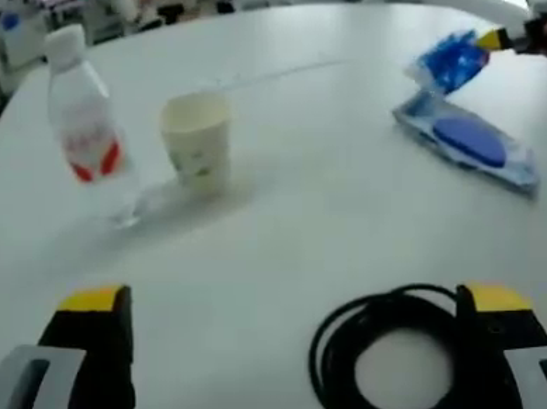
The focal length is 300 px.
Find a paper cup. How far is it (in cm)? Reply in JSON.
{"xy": [193, 120], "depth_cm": 25.5}
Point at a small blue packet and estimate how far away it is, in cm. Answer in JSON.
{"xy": [446, 128], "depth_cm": 35.5}
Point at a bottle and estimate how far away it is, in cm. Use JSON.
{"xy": [80, 113], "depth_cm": 16.7}
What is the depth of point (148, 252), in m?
0.22
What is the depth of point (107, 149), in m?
0.19
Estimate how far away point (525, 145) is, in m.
0.36
